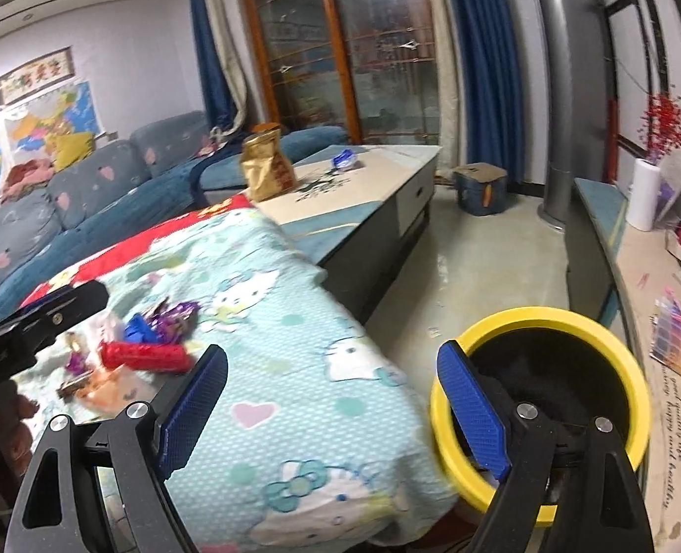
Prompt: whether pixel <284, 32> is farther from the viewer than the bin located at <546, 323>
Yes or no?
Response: yes

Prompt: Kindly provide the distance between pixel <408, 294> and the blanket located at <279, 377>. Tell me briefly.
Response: About 99 centimetres, straight-line.

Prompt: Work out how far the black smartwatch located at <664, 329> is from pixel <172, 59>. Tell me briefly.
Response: I don't see the black smartwatch anywhere in the frame.

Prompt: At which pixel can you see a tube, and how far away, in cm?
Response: <146, 356>, 24 centimetres

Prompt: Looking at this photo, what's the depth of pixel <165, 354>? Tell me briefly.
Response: It's 25 centimetres away.

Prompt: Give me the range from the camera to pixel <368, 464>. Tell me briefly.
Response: The camera is 18 centimetres from pixel <368, 464>.

